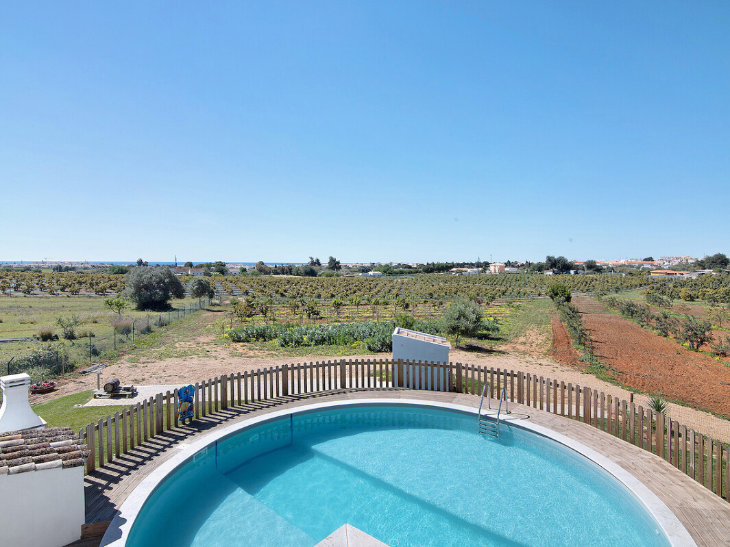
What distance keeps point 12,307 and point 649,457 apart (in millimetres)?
40984

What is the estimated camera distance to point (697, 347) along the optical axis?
18274mm

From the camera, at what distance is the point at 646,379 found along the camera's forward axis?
12510 mm

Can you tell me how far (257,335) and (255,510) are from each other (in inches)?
535

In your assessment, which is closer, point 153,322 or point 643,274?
point 153,322

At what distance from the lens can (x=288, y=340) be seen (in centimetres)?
1653

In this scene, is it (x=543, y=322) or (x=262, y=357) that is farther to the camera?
(x=543, y=322)

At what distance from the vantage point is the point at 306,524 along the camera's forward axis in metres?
4.80

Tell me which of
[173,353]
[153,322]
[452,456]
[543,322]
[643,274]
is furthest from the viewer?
[643,274]

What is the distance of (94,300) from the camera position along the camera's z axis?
37659 millimetres

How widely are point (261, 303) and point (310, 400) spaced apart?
20.1 m

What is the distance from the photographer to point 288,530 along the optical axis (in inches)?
182

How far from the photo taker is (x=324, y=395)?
8.42 metres

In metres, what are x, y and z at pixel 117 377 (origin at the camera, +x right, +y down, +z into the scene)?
(-7.56, 3.19, 10.85)

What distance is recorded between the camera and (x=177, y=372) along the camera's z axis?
1164cm

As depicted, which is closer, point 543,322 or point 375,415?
point 375,415

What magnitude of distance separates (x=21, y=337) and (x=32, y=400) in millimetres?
11890

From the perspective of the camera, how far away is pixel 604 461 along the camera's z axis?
18.4 feet

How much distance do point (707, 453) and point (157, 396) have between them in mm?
8067

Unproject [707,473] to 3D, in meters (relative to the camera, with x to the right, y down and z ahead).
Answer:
(4.44, 2.61, 4.92)

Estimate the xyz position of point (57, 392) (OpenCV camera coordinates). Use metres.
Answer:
(-8.34, 3.24, 9.57)

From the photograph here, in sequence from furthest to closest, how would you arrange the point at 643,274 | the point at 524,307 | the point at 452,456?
the point at 643,274 → the point at 524,307 → the point at 452,456

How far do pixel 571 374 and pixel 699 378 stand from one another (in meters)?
4.51
